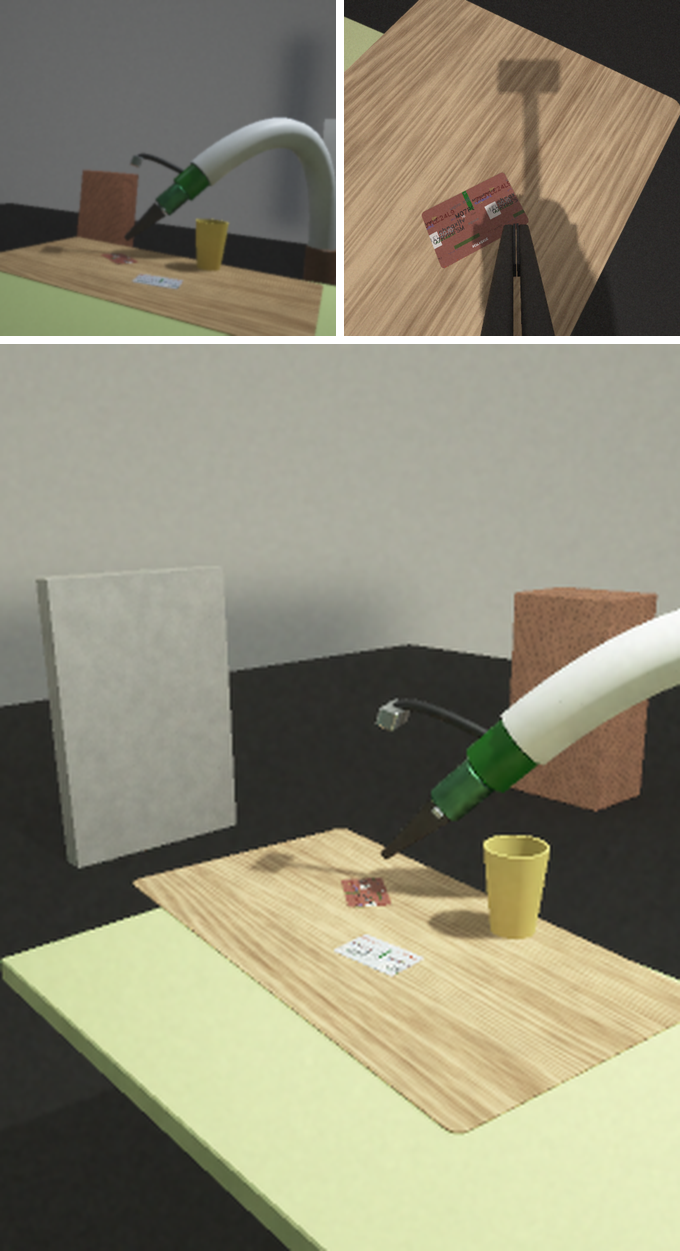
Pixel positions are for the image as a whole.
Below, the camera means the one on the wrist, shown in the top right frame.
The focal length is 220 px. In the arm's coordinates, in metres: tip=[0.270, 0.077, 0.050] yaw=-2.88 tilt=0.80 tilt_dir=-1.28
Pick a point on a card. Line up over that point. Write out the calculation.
Card: at (473, 219)
Going straight down, the gripper lands at: (517, 230)
Gap right in the picture ≈ -0.041 m
Gap up in the picture ≈ 0.011 m
Picture right, in the arm's axes = (cos(yaw), sin(yaw)) = (cos(-2.88), sin(-2.88)) = (-0.966, -0.259)
Picture up, in the arm's axes = (-sin(yaw), cos(yaw)) = (0.259, -0.966)
Move = gap right × picture right + gap up × picture up = -0.041 × (-0.966, -0.259) + 0.011 × (0.259, -0.966) = (0.042, 0.000) m
Target = tip + move = (0.270, 0.077) + (0.042, 0.000) = (0.312, 0.077) m
Length of the move = √(0.042² + 0.000²) = 0.042 m
Lined up to begin with (within 0.02 m)? 0.042 ≥ 0.02, so no
